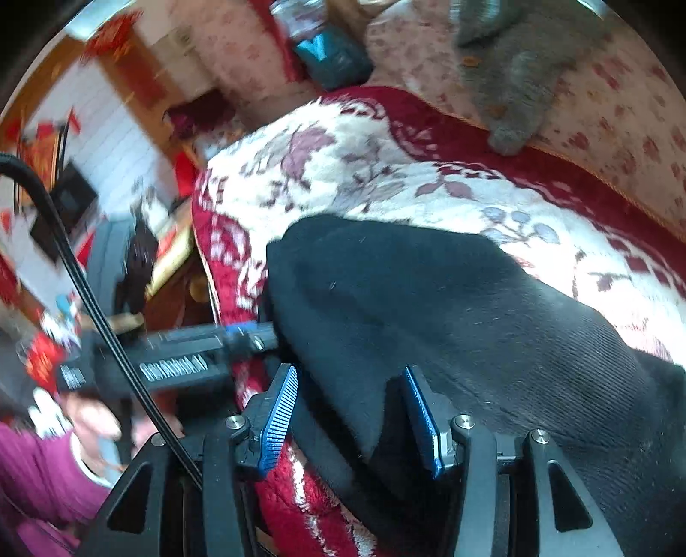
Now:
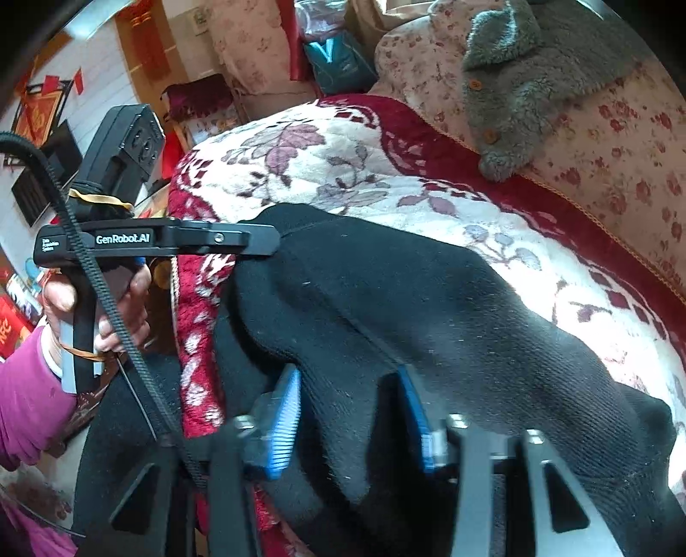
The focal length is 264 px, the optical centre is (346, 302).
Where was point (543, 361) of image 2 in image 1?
[560, 337]
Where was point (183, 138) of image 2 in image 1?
[193, 155]
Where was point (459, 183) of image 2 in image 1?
[473, 162]
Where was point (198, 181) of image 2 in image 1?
[219, 199]
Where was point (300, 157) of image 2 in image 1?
[314, 160]
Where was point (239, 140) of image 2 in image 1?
[251, 152]
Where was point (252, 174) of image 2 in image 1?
[271, 183]
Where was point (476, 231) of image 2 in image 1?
[492, 212]
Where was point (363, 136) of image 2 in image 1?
[372, 129]
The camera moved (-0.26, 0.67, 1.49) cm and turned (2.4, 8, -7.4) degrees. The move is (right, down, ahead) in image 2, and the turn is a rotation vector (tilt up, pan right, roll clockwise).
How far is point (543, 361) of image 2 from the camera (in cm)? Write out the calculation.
Same point in image 1: (560, 337)
Lens distortion: too large to triangulate
Depth by eye ~ 9.0 cm
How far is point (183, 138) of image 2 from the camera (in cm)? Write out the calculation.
Same point in image 1: (193, 155)
Lens distortion: too large to triangulate
Depth by eye ~ 88.2 cm
